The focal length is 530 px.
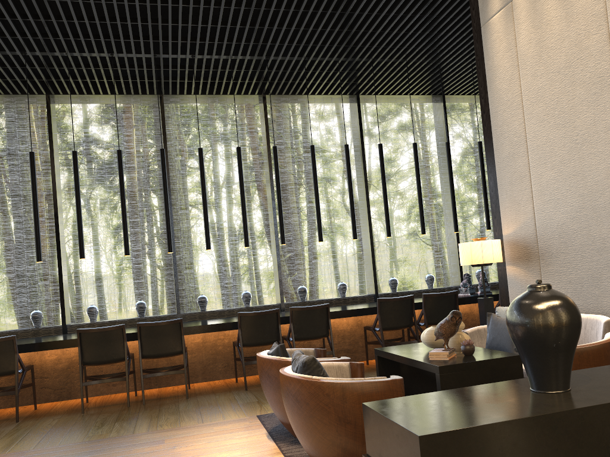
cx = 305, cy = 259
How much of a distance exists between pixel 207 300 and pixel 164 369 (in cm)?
190

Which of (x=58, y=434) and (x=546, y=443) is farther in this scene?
(x=58, y=434)

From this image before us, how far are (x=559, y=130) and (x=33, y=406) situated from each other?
5.84 metres

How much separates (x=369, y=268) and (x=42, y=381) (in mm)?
4753

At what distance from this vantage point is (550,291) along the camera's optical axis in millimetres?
2317

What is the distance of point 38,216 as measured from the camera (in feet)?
19.6

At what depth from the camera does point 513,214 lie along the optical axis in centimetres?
481

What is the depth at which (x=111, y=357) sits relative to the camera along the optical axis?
5377 mm

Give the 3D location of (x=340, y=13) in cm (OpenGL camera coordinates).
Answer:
(41, 287, -615)

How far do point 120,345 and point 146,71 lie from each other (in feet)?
13.0

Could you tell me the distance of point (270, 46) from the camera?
6846 mm

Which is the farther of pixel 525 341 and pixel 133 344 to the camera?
pixel 133 344

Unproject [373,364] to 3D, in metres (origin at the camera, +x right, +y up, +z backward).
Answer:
(0.84, -1.29, -6.48)

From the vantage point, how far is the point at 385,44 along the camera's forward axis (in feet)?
22.0

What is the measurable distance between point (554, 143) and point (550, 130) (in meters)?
0.11

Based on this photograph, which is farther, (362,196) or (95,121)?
(95,121)

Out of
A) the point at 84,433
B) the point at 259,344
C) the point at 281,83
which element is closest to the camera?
the point at 84,433

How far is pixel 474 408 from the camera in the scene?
2.16 meters

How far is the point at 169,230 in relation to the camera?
20.7ft

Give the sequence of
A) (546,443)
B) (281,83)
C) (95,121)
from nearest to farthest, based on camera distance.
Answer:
1. (546,443)
2. (281,83)
3. (95,121)

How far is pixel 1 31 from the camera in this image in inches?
223

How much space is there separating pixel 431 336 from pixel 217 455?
168 centimetres

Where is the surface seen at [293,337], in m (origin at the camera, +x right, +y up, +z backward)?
(-0.13, -0.85, -5.80)
